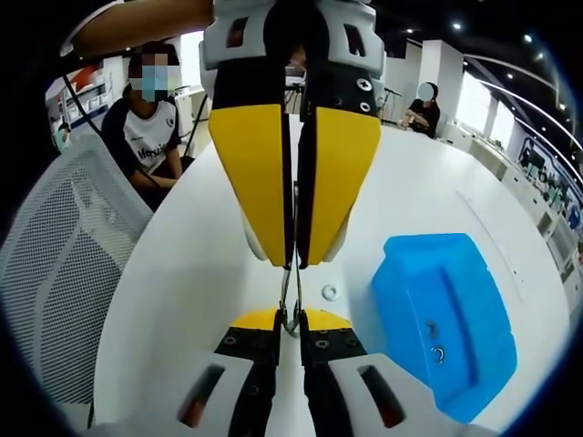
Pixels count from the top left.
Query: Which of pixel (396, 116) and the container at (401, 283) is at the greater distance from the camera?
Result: pixel (396, 116)
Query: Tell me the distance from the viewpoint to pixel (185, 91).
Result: 291.9 cm
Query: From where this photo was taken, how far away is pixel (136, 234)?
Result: 20.5 cm
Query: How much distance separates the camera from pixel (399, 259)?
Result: 12.1 cm
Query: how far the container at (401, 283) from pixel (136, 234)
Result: 31.1 cm
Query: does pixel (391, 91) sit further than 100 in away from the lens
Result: no
